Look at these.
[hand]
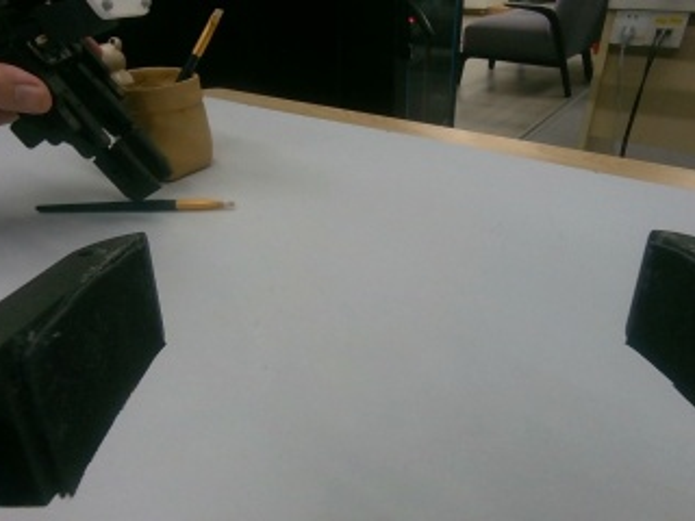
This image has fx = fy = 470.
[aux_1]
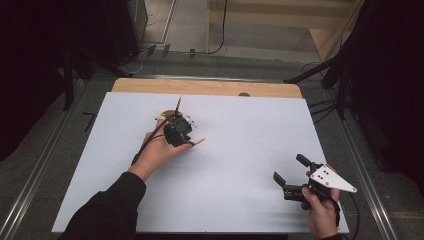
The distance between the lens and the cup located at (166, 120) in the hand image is three hundred seventy-five millimetres.
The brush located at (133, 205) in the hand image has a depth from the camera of three hundred fifty-five millimetres.
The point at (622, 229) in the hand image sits three hundred two millimetres from the camera.
